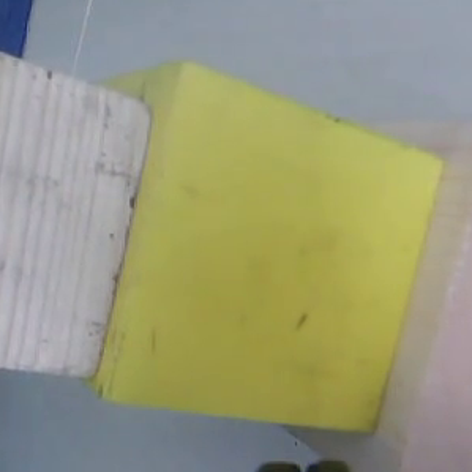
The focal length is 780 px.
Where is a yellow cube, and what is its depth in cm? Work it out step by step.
Location: (281, 220)
Endpoints: (236, 416), (279, 96)
Size in pixels = √((279 − 236)² + (416 − 96)²) = 323 px
Real size ≈ 5.8 cm
Distance = focal length × real size ÷ size in pixels = 780 × 5.8 ÷ 323 = 14.0 cm
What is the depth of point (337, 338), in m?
0.152
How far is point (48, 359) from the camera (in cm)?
13.1
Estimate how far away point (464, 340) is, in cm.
15.5
